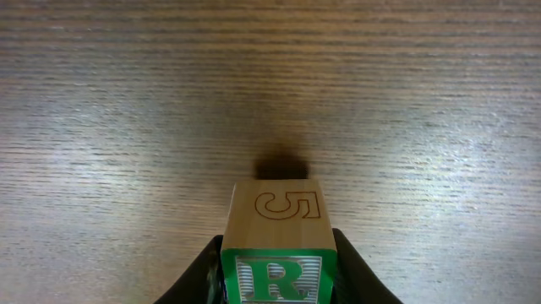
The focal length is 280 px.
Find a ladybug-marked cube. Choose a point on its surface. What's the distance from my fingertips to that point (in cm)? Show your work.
Where the fingertips would meet: at (268, 249), depth ≈ 9.5 cm
Ladybug-marked cube: at (279, 247), depth ≈ 7.1 cm
Ahead = object depth - fingertip depth = 7.1 - 9.5 = -2.4 cm
Right of the fingertips ≈ 0.3 cm
Down from the fingertips ≈ -0.9 cm
Distance = sqrt(ahead^2 + right^2 + down^2) = sqrt((-2.4)^2 + 0.3^2 + (-0.9)^2) = 2.6 cm
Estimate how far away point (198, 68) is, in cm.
8.4
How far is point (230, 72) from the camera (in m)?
0.083
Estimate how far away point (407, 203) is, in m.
0.107
